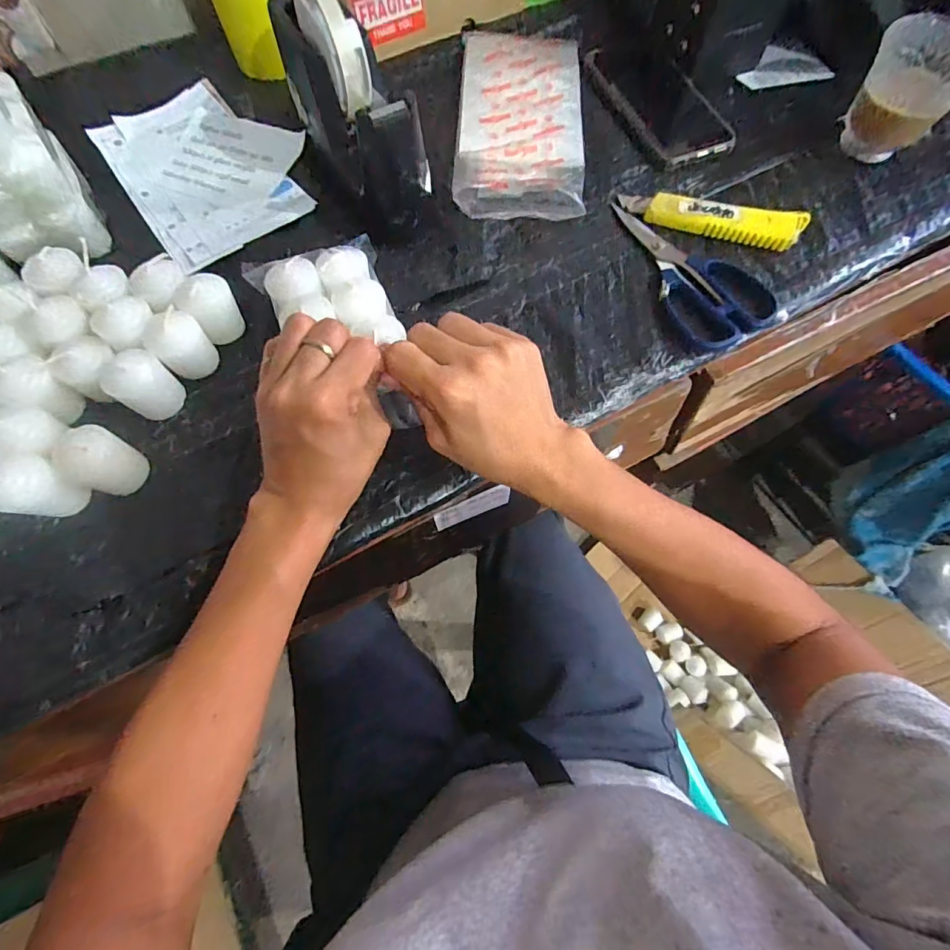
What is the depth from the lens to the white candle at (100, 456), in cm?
30.6
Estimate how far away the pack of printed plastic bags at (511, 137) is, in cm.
43.6
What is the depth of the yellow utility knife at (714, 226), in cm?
39.8
